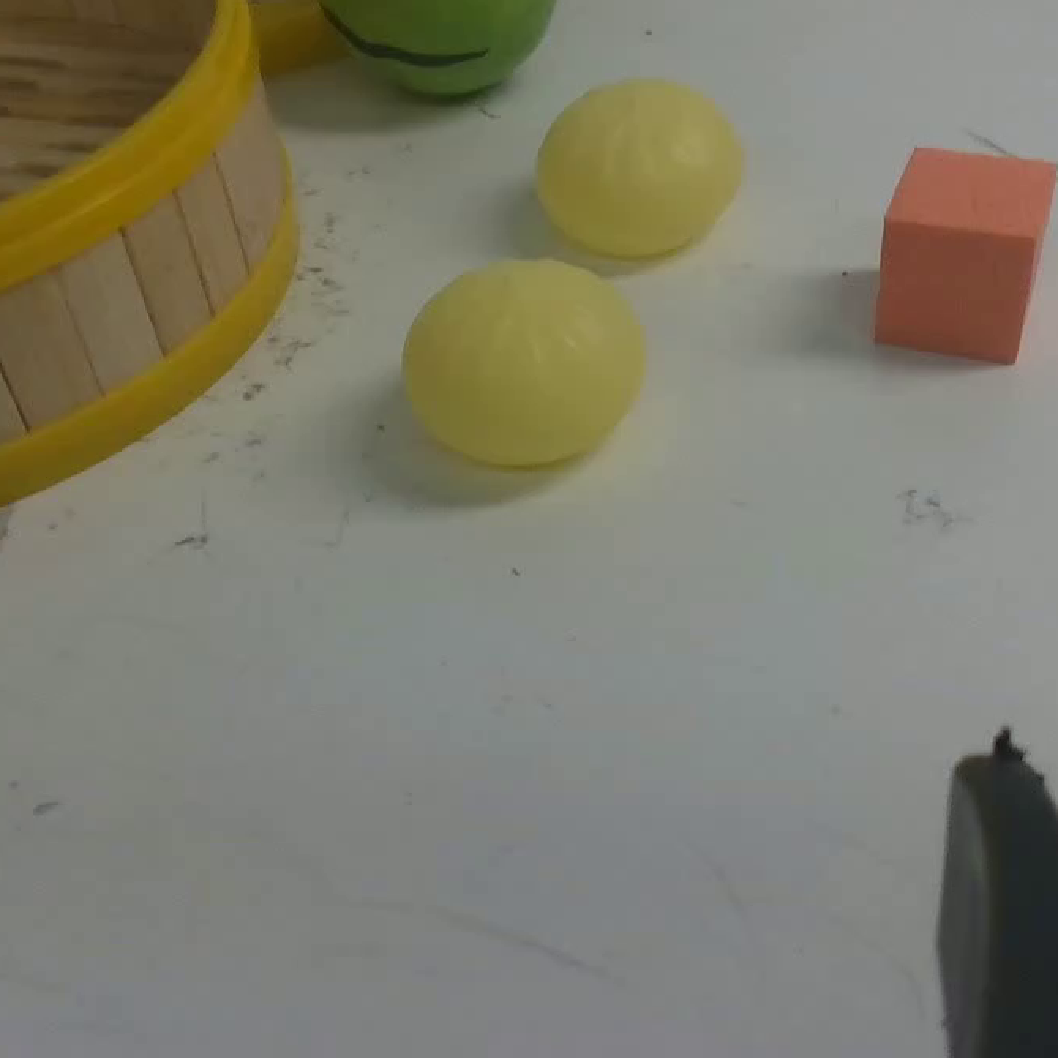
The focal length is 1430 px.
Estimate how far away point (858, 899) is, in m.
0.240
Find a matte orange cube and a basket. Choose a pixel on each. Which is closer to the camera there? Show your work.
Matte orange cube: at (975, 199), depth ≈ 33.0 cm
Basket: at (48, 136), depth ≈ 40.0 cm
Compare the depths: 33.0 < 40.0
Closer: matte orange cube
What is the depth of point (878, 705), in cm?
27.0
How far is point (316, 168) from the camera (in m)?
0.431
